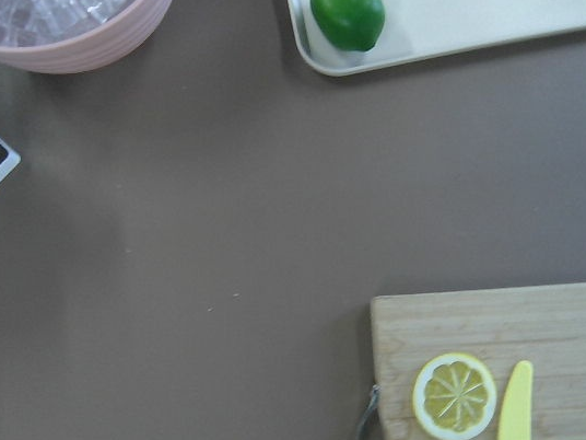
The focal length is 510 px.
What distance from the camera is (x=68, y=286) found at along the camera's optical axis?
0.385 m

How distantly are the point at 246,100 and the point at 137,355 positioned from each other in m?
0.218

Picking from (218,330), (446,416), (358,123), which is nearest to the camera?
(446,416)

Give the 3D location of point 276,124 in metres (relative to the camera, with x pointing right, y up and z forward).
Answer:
(-0.014, 0.077, 0.414)

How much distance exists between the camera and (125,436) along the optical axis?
1.187 ft

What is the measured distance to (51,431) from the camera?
0.362 metres

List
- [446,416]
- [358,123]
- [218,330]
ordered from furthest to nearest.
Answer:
[358,123] > [218,330] > [446,416]

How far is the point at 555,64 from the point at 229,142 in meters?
0.278

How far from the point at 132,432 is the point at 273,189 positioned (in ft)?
0.684

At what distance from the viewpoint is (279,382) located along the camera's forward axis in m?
0.371

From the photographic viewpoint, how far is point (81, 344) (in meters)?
0.376

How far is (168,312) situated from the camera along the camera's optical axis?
0.381 meters

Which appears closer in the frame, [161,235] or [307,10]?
[161,235]

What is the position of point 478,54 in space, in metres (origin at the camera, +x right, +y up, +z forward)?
(0.154, 0.138, 0.429)

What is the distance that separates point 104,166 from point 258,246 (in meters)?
0.139

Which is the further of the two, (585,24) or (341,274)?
(585,24)

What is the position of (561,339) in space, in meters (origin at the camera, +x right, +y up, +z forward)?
(0.193, -0.086, 0.365)

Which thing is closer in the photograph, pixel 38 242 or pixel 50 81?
pixel 38 242

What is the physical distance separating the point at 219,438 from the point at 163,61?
0.300m

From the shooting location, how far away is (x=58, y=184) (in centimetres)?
40.2

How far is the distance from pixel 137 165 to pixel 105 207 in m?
0.041

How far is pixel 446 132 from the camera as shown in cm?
41.4

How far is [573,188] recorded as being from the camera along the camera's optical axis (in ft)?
1.330
